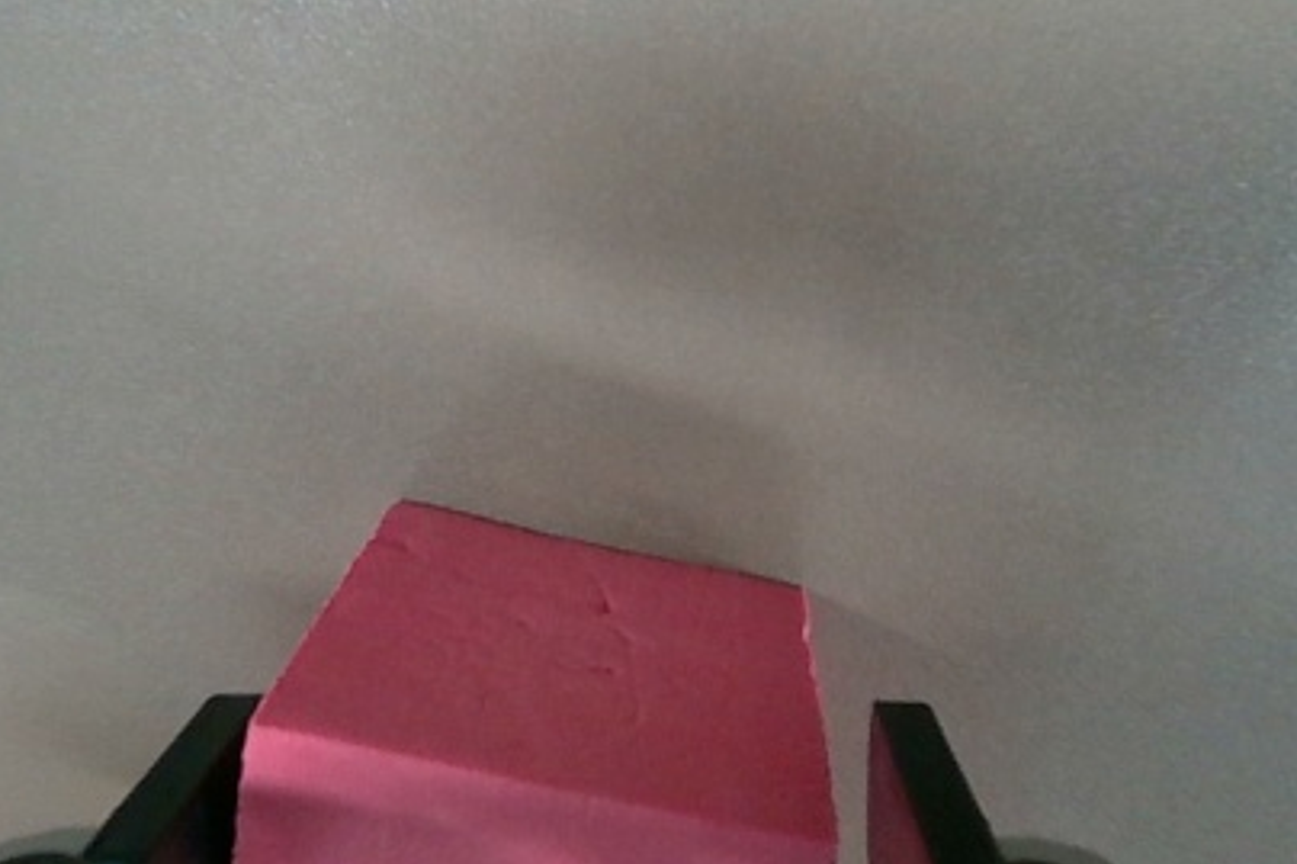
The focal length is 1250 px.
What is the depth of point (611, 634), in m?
0.16
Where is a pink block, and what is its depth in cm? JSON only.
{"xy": [540, 817], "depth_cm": 12.6}
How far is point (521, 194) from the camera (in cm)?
17.0
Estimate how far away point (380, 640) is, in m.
0.14
